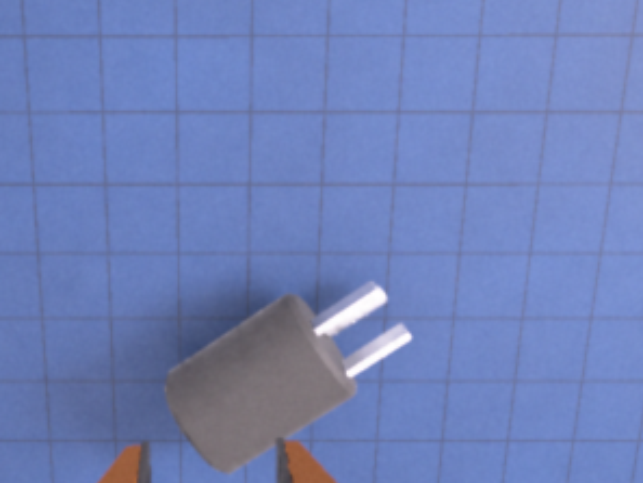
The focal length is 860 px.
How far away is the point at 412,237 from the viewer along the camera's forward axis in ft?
0.696

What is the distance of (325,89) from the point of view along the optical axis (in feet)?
0.654

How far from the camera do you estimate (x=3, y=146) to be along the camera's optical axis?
0.634 feet

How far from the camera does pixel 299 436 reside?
0.224 m

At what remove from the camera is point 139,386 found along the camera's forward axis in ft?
0.705

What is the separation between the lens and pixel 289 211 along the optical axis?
0.207 metres

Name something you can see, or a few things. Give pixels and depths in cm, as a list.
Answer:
- plug [271, 377]: 19.0 cm

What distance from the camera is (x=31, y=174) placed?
19.6 cm

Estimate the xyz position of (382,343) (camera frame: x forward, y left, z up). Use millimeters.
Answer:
(199, -13, -23)

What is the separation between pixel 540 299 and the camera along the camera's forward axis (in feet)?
0.725
